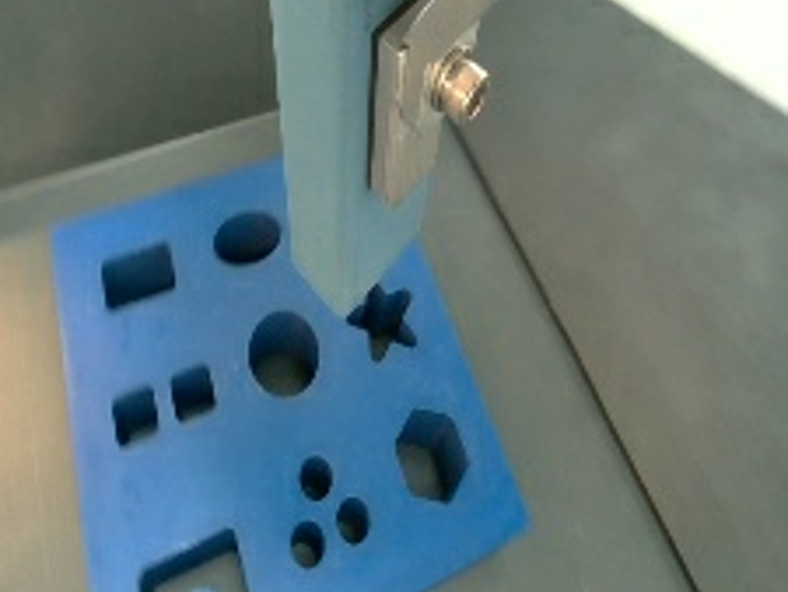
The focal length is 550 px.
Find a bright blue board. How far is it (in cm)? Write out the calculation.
Position in the image: (187, 467)
Opposite edges: (78, 478), (463, 358)
Size in the image = sqrt((463 - 78)**2 + (478 - 358)**2) = 403 px
Actual size ~ 22.7 cm
Depth = focal length * actual size / size in the image = 550 * 22.7 / 403 = 31.0 cm
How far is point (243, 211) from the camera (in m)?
0.370
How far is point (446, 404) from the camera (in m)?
0.329
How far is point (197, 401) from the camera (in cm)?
34.5
